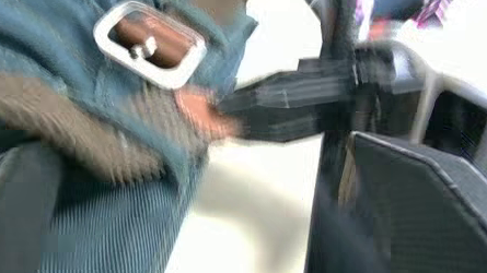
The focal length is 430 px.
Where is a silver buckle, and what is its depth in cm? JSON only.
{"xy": [135, 59], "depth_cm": 17.2}
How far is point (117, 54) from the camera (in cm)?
16.9
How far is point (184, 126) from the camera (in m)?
0.160
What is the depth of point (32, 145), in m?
0.082
